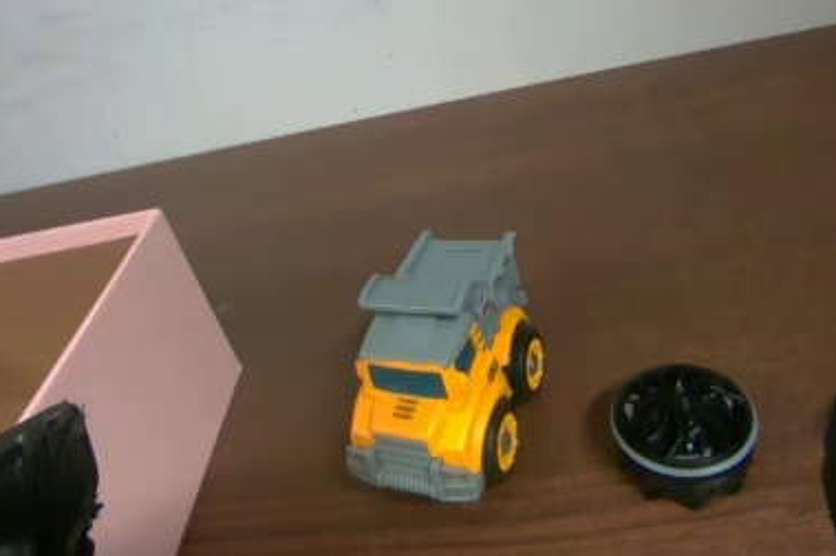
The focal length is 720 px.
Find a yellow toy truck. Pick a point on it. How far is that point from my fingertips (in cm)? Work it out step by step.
Where the fingertips would meet: pixel (437, 443), depth ≈ 9.5 cm
Yellow toy truck: pixel (453, 345), depth ≈ 26.6 cm
Forward = object depth - fingertip depth = 26.6 - 9.5 = 17.1 cm
Right of the fingertips ≈ 0.5 cm
Down from the fingertips ≈ 2.6 cm
Total distance = √(forward² + right² + down²) = √(17.1² + 0.5² + 2.6²) = 17.3 cm
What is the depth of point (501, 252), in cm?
30.7
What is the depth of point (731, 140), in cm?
46.5
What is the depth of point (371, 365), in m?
0.27
